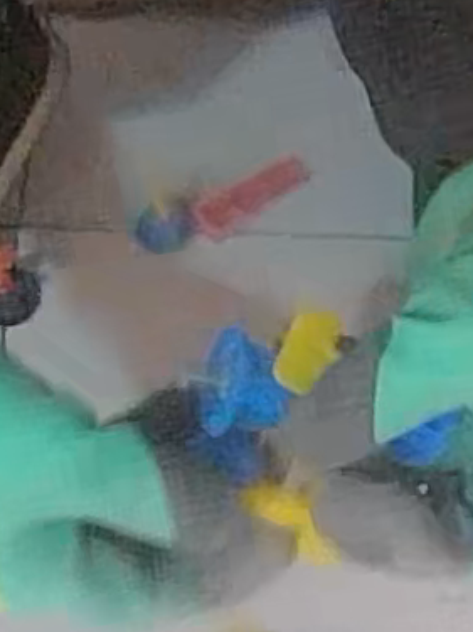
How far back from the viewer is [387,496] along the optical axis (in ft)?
1.045

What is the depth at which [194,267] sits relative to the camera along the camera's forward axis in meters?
0.647

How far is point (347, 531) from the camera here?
1.057 feet

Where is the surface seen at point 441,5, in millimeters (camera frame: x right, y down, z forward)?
(86, -130, 439)

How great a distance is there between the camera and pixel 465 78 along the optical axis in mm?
448

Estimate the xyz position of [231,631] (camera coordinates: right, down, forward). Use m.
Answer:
(-0.003, 0.148, 0.488)

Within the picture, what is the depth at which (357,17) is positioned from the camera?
1.494ft

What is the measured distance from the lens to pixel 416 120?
0.470m

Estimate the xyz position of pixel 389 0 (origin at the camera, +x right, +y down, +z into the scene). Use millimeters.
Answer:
(65, -134, 446)

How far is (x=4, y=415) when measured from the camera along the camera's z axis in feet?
0.979

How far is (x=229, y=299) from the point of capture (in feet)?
2.123

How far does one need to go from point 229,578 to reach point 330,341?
0.086 m

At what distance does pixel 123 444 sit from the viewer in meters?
0.305
